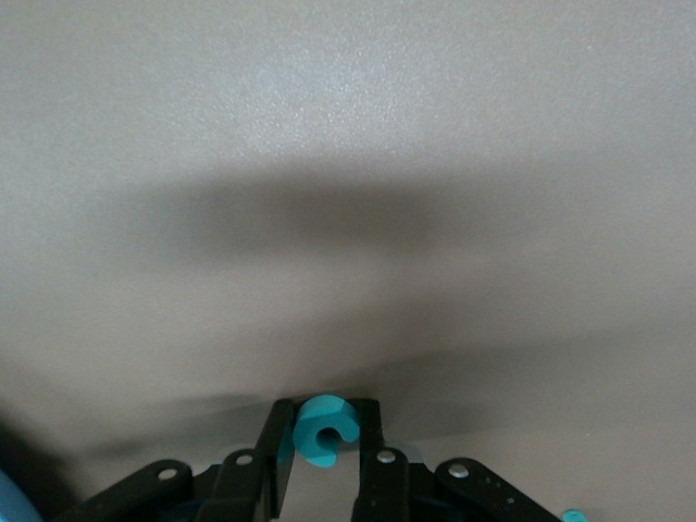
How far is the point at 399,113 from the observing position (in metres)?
0.131

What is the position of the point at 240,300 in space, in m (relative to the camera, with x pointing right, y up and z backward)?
(-0.038, -0.012, -0.145)

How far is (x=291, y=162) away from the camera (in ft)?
0.441

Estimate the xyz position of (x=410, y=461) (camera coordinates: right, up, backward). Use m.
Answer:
(0.023, -0.076, -0.163)

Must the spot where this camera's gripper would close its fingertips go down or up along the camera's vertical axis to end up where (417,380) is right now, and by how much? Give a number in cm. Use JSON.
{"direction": "up", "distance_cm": 2.0}

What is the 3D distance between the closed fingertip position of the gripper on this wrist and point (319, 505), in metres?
0.033

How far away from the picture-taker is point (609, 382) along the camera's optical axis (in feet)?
0.510

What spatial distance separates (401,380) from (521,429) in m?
0.051

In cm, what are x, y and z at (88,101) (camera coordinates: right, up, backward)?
(-8.1, 5.1, -12.9)

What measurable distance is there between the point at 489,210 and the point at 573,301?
0.150 ft

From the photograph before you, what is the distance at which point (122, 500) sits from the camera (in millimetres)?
98

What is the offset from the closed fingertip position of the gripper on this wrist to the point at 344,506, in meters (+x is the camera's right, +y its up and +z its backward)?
(0.007, -0.034, -0.003)

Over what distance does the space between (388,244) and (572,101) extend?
0.073m

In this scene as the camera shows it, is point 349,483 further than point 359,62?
Yes

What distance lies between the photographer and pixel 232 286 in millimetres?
144

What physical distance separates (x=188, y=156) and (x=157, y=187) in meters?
0.015

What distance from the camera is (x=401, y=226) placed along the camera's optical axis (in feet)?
0.460

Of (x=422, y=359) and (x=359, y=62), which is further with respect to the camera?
(x=422, y=359)

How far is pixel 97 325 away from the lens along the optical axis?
0.482 feet

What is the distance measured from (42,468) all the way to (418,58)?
200mm

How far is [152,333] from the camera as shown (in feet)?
0.485

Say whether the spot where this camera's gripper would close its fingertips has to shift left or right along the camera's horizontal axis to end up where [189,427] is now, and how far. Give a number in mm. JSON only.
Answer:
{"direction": "left", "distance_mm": 50}

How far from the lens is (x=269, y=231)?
0.140m

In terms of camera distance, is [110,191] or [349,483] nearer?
[110,191]

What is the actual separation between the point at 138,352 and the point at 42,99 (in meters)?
0.087
